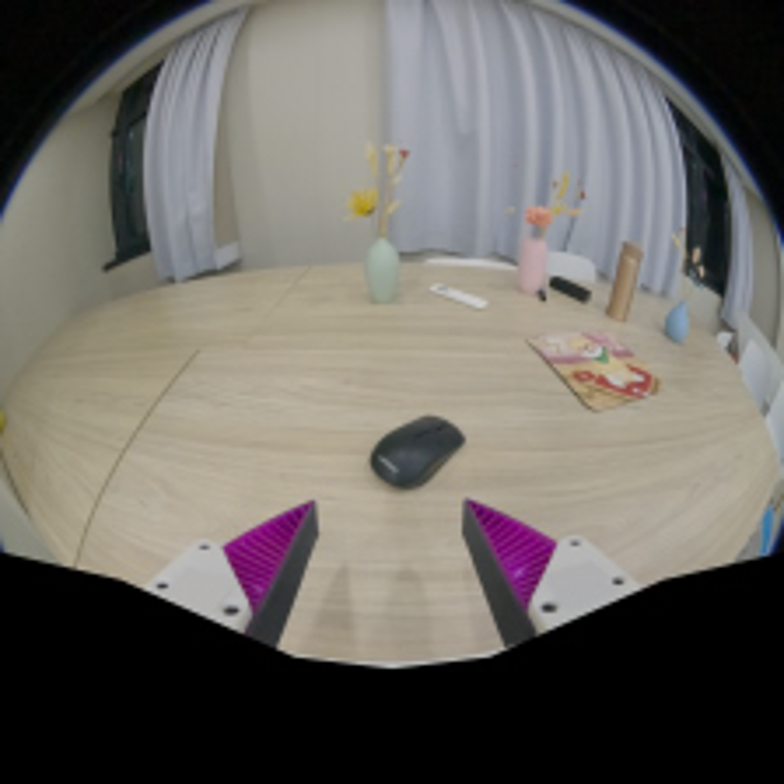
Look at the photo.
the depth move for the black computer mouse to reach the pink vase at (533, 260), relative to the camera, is farther
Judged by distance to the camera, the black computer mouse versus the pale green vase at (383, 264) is closer.
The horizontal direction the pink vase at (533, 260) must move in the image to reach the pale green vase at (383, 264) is left.
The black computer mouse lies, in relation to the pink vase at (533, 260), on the left side of it in the image.
